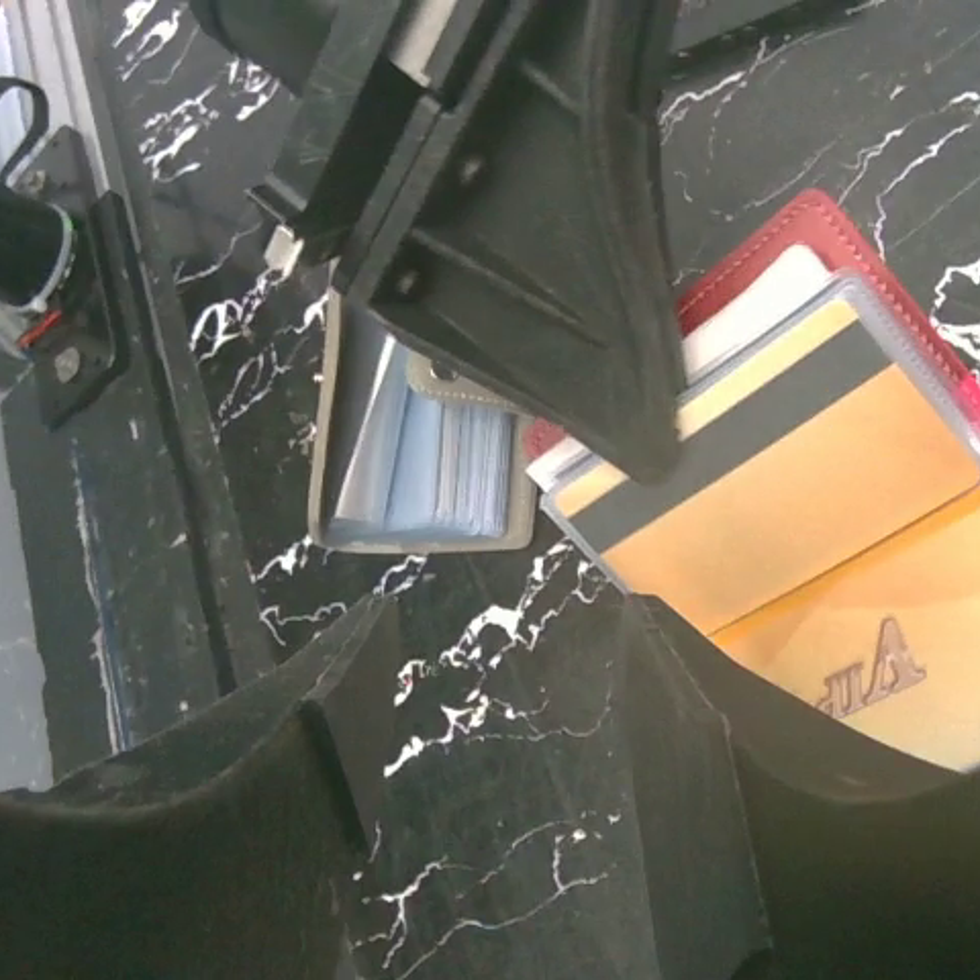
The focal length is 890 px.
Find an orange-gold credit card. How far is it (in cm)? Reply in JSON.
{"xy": [827, 458], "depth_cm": 20.2}
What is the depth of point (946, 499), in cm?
20.2
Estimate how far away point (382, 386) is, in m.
0.29
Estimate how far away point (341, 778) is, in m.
0.10
